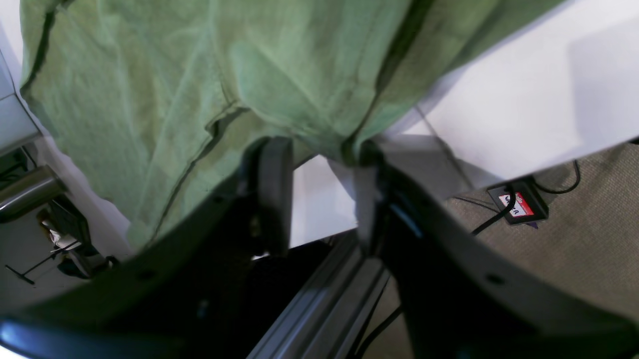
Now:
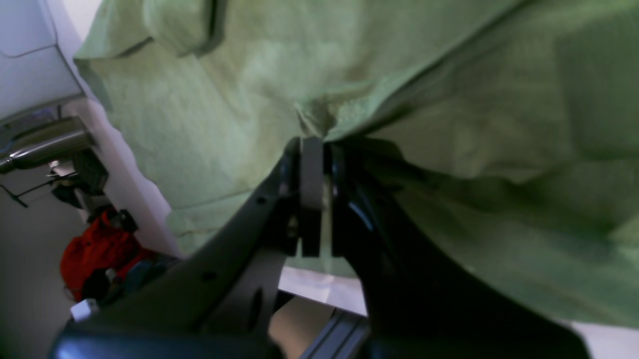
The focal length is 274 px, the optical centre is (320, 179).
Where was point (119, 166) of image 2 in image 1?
[88, 200]
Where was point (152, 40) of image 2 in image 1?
[46, 22]
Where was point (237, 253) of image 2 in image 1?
on the gripper
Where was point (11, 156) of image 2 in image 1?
out of view
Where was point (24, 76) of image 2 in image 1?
out of view
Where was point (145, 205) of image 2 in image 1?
[119, 234]
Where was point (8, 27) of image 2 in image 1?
out of view
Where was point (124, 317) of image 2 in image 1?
on the gripper
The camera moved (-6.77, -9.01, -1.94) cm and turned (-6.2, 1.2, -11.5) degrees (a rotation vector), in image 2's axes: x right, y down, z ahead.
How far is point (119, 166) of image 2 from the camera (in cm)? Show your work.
Same point in image 1: (88, 200)
Lens distortion: small
With the camera's turn undone = (88, 200) rotated by (6.2, -1.2, 11.5) degrees = (80, 122)
Parallax in y = 122 - 166 = -44 px
Pixels from centre = 122 - 179 = -57 px
Depth = (focal length * move down - pixels from centre * move ahead) / parallax = (274 * (-9.01) - (-57) * (-1.94)) / (-44) = (-2468.74 - 110.58) / (-44) = -2579.32 / (-44) = 58.6 cm
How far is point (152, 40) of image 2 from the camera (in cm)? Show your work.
Same point in image 1: (46, 22)
Lens distortion: too large to triangulate
Depth ≈ 23.1 cm
